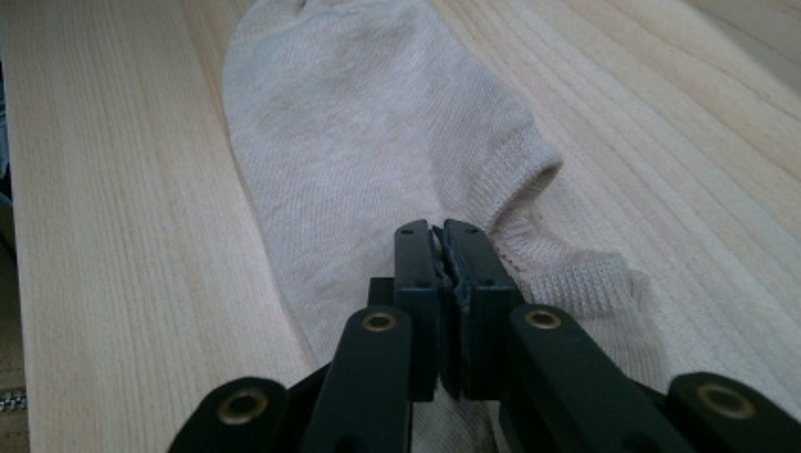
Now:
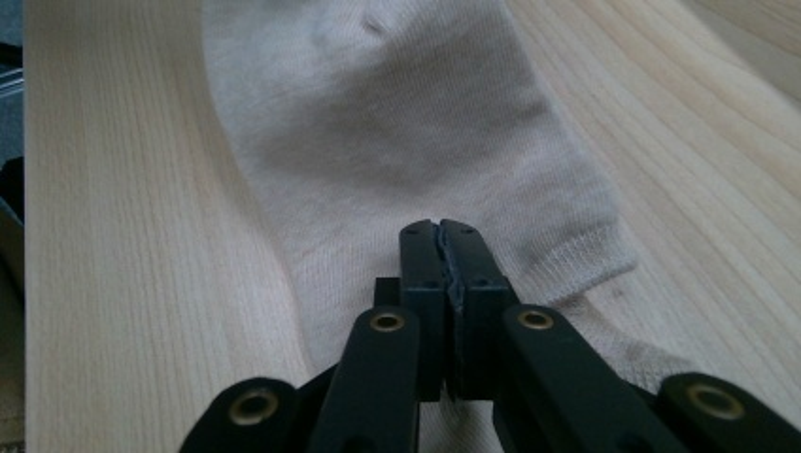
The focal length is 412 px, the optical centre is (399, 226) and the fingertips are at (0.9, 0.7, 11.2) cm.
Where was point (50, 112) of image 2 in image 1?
[27, 107]
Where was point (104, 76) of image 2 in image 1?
[73, 70]
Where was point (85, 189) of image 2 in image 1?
[63, 172]
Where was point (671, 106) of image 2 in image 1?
[595, 39]
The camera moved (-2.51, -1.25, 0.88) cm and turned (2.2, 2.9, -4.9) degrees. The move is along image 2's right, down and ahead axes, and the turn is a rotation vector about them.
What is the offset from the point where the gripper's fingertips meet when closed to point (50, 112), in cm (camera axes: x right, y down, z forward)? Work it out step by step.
Same point in image 1: (27, 107)
Lens distortion: small
With the camera's turn undone = (27, 107) rotated by (-2.2, -2.9, 4.9) degrees = (4, 85)
Parallax in x = 4 − 50 = -46 px
Pixels from centre = 4 − 399 = -395 px
Depth = (focal length × move right − pixels from centre × move ahead) / parallax = (412 × (-2.51) − (-395) × 0.88) / (-46) = (-1034.12 − (-347.6)) / (-46) = -686.52 / (-46) = 14.9 cm
Right of the camera ≈ -12.8 cm
Down from the camera ≈ -4.1 cm
From the fingertips = (right, down, depth) − fingertips = (-12.8, -4.1, 14.9) − (0.9, 0.7, 11.2) = (-13.7, -4.8, 3.7) cm
Would the fingertips close on that exact spot? no
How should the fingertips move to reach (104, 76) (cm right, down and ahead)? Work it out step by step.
Same point in image 1: (73, 70)
Lens distortion: small
With the camera's turn undone = (73, 70) rotated by (-2.2, -2.9, 4.9) degrees = (58, 53)
Parallax in x = 58 − 104 = -46 px
Pixels from centre = 58 − 399 = -341 px
Depth = (focal length × move right − pixels from centre × move ahead) / parallax = (412 × (-2.51) − (-341) × 0.88) / (-46) = (-1034.12 − (-300.08)) / (-46) = -734.04 / (-46) = 16.0 cm
Right of the camera ≈ -11.6 cm
Down from the camera ≈ -5.9 cm
From the fingertips = (right, down, depth) − fingertips = (-11.6, -5.9, 16.0) − (0.9, 0.7, 11.2) = (-12.5, -6.6, 4.8) cm
Would the fingertips close on that exact spot? no
